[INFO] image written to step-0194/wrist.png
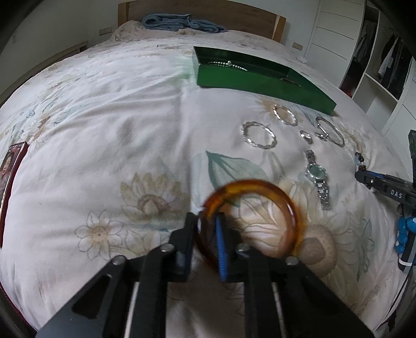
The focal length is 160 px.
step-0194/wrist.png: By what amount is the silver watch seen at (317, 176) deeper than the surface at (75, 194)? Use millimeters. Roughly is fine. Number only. 39
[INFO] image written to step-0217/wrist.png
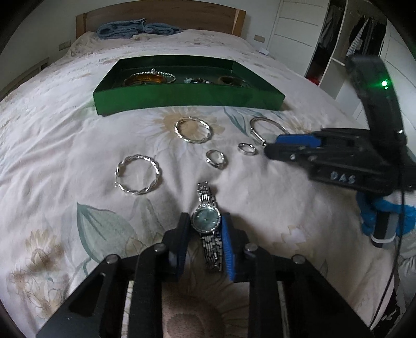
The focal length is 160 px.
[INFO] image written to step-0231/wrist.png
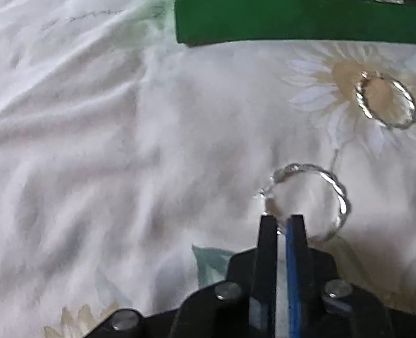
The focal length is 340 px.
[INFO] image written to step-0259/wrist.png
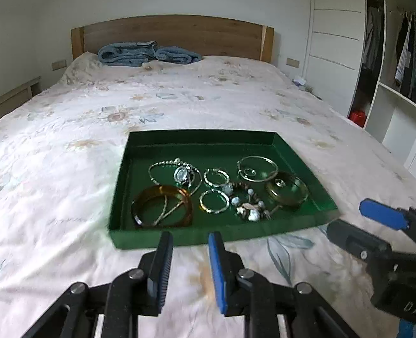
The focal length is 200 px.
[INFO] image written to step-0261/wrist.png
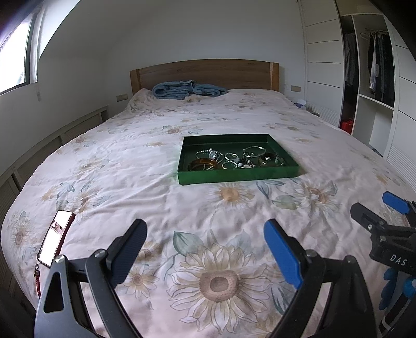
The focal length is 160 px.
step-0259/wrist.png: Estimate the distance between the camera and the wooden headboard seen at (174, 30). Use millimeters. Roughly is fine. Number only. 1352
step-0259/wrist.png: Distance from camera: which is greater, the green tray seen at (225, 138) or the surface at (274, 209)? green tray seen at (225, 138)
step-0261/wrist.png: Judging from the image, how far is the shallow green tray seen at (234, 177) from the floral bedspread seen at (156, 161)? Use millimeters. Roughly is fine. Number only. 238
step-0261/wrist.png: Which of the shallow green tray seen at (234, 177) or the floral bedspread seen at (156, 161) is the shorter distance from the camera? shallow green tray
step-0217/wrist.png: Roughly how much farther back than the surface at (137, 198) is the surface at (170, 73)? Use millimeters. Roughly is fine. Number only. 170
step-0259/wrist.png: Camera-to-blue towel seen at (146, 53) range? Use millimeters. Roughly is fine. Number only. 1168
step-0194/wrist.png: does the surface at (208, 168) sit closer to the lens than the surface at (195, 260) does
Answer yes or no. No
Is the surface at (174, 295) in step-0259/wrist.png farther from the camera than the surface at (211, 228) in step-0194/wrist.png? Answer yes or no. Yes
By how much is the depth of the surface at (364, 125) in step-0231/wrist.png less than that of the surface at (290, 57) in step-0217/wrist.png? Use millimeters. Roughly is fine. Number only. 1137
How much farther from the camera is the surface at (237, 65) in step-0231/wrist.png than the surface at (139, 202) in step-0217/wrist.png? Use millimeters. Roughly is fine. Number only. 78
